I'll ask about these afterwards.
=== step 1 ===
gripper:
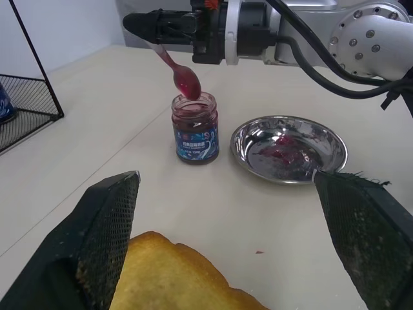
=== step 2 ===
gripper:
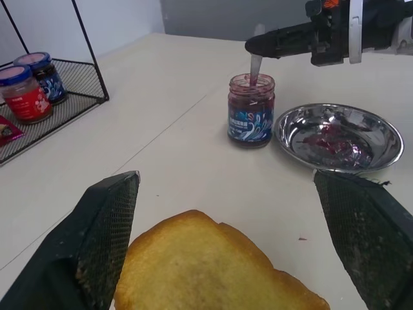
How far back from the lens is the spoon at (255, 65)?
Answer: It's roughly 27.9 cm from the lens.
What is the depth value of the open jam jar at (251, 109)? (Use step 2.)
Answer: Close to 28.4 cm.
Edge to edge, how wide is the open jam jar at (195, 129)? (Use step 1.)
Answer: 5.3 cm wide.
